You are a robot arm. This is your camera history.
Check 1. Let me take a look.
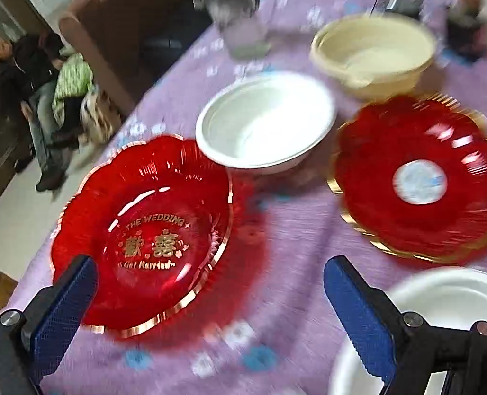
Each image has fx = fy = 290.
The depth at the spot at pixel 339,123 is 28.0 cm.
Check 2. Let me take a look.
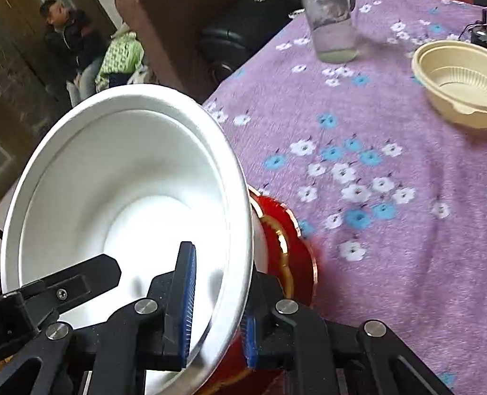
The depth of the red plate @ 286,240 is 18.8 cm.
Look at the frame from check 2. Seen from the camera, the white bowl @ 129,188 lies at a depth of 16.0 cm.
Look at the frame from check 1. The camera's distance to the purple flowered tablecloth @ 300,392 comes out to 16.5 cm.
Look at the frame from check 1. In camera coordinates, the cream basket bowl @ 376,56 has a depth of 31.5 cm.
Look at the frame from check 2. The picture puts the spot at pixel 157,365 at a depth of 6.5 cm.
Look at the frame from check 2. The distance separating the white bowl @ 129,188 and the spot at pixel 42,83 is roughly 307.0 cm.
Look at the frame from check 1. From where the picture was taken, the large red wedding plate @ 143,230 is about 28.9 cm away.
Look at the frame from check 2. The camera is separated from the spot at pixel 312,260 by 18.6 cm.
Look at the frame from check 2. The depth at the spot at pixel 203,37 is 123.9 cm.
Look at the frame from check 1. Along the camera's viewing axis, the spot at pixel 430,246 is 17.3 cm out.
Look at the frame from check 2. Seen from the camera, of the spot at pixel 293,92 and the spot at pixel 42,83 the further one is the spot at pixel 42,83.
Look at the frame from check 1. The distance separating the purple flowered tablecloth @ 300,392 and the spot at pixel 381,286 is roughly 9.3 cm.
